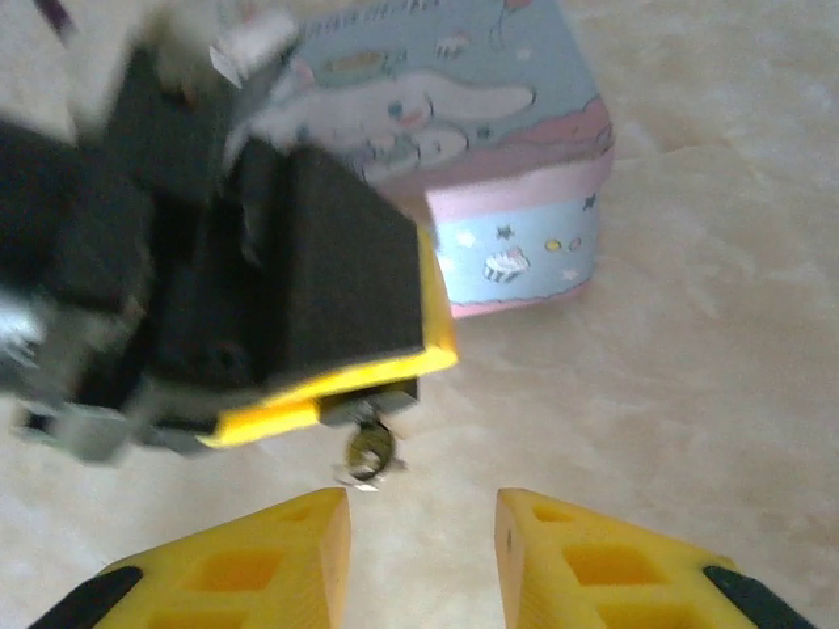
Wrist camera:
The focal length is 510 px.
Hey, is the pale blue cartoon tin at x=459, y=157 at most 6.2 in away from the gripper's fingertips if you measure in a straight line? (Y/N)
Answer: Y
is the padlock at x=370, y=450 left of the gripper? (Y/N)
Answer: Y
On screen, must the padlock at x=370, y=450 move down or up to reach the pale blue cartoon tin at x=459, y=157?
Answer: up
